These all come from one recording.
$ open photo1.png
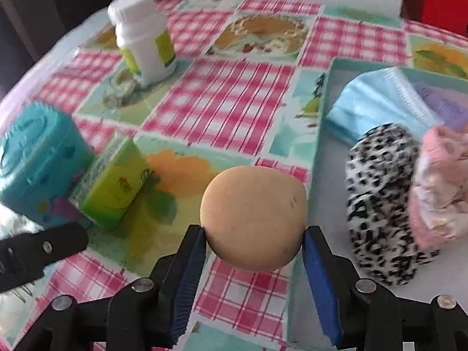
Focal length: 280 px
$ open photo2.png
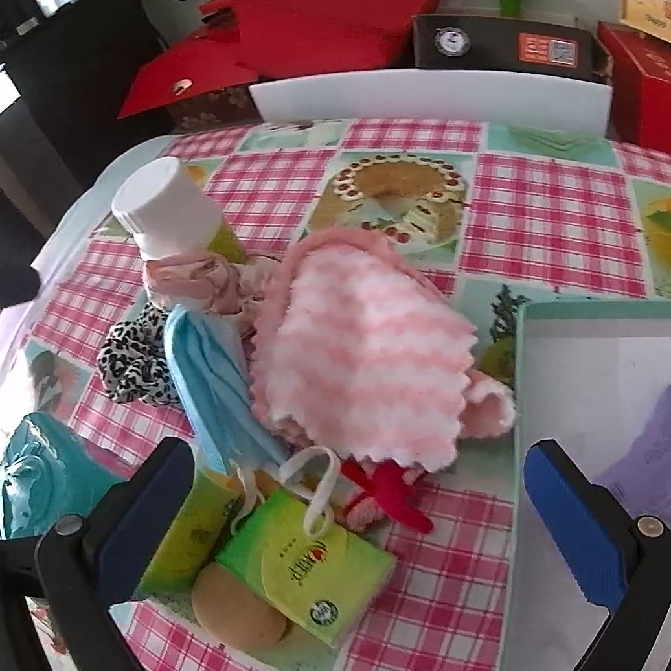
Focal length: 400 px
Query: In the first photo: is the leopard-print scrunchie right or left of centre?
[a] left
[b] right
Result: [b] right
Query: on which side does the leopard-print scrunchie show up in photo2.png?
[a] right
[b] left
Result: [b] left
